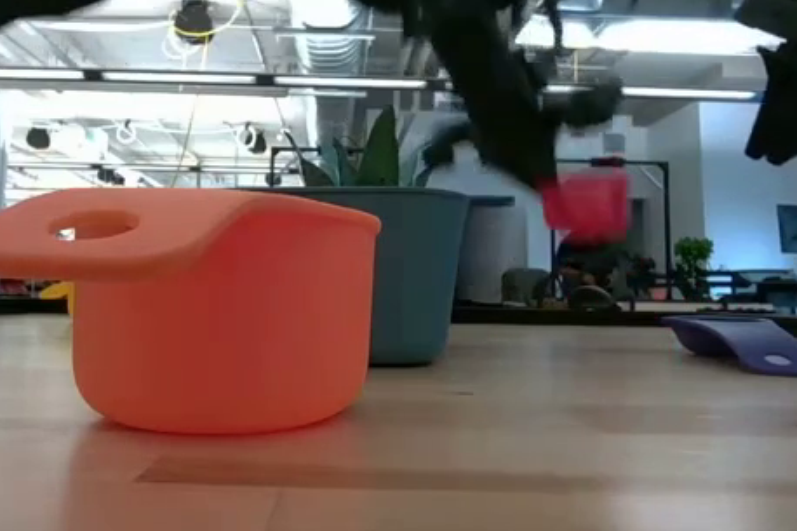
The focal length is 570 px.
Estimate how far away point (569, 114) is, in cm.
44.3
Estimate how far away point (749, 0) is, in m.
0.358
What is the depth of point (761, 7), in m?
0.351
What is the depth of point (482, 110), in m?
0.482
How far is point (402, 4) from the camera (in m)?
0.466
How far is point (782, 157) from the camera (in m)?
0.432
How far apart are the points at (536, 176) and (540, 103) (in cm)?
7.6
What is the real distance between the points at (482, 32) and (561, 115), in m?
0.090
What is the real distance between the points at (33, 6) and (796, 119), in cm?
54.8
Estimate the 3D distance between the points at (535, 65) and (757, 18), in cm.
16.5
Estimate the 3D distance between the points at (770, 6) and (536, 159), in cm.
19.1
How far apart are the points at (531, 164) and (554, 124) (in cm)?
4.1
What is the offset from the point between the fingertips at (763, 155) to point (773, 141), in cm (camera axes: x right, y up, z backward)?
-1.2, 0.6, 2.6
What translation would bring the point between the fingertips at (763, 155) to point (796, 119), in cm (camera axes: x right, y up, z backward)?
-0.9, 1.9, 4.3
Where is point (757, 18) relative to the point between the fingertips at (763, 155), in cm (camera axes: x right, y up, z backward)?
-5.9, 7.4, 7.7
